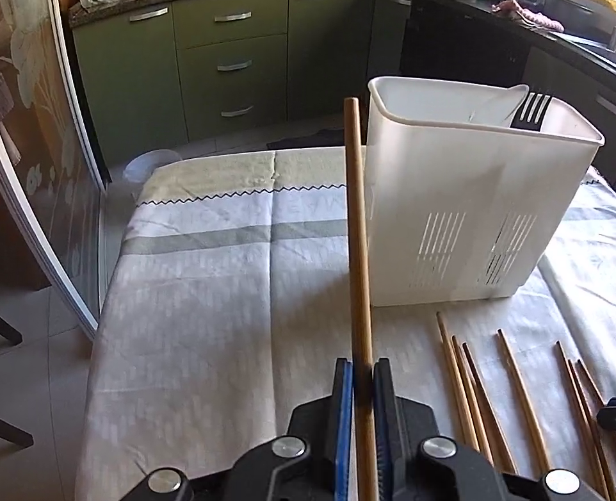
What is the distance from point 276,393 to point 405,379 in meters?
0.087

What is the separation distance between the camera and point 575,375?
0.779 feet

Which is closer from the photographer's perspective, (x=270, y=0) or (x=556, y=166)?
(x=556, y=166)

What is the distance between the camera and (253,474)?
6.9 cm

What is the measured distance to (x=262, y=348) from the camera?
0.270 m

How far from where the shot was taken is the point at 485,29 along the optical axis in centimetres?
98.6

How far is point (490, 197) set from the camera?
214 millimetres

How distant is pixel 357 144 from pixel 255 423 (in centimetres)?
17.9

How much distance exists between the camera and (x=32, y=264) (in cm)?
115.3

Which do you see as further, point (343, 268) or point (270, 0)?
point (270, 0)

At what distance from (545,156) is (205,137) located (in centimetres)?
170.1

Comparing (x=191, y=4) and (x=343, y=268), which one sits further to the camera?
(x=191, y=4)

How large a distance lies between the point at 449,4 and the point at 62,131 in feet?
4.392

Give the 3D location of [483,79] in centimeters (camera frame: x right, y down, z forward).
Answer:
(53.5, -55.3, 107.8)

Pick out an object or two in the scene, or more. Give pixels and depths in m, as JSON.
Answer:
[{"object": "black fork", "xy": [534, 109], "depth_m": 0.227}, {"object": "wooden chopstick", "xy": [359, 240], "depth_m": 0.135}, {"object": "white slotted utensil holder", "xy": [467, 189], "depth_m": 0.209}]

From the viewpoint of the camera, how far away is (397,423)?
0.084 metres

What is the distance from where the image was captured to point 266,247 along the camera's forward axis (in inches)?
13.42

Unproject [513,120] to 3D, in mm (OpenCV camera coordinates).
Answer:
(138, -92, 234)
